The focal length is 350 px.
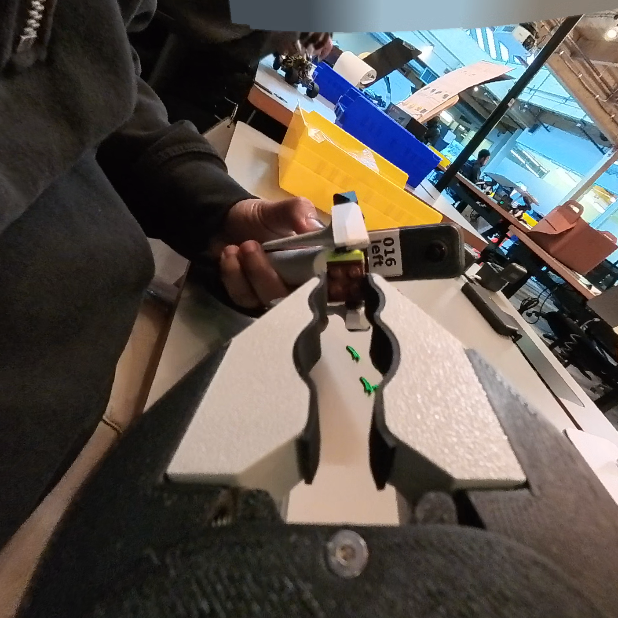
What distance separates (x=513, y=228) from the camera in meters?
2.261

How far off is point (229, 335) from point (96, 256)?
0.363 feet

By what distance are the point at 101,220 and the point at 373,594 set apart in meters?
0.207

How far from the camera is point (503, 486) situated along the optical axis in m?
0.059

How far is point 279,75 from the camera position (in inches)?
45.09

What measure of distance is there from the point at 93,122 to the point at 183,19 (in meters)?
0.963

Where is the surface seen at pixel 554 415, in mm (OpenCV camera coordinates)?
(369, 158, 486)

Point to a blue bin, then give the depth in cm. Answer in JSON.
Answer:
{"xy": [382, 124], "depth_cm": 88.3}

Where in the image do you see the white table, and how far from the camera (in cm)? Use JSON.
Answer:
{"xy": [336, 435], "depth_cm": 25.4}

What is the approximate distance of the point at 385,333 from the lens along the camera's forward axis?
99mm

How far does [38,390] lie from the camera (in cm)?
15.3

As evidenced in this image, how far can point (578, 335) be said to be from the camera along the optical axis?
5.551ft

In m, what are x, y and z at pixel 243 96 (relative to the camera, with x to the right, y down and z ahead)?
(-0.130, -0.450, 0.773)

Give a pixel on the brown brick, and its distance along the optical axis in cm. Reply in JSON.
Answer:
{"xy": [345, 283], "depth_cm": 14.9}

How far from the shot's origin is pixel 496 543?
0.048m

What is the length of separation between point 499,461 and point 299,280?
192 millimetres

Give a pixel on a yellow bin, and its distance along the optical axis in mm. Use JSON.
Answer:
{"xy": [336, 179], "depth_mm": 560}

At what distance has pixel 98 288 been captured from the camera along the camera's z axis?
186 millimetres
